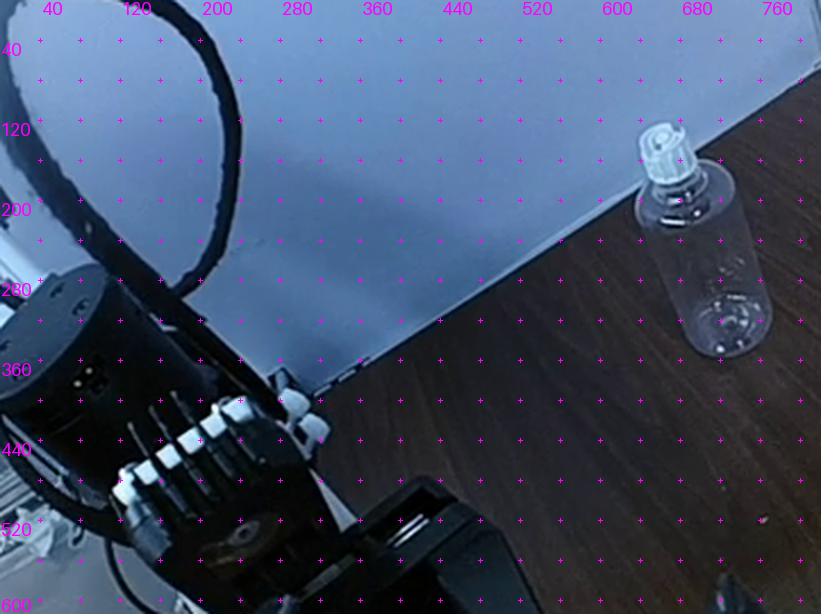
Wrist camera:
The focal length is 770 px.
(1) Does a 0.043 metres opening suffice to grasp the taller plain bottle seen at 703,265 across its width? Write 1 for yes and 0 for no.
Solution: 0
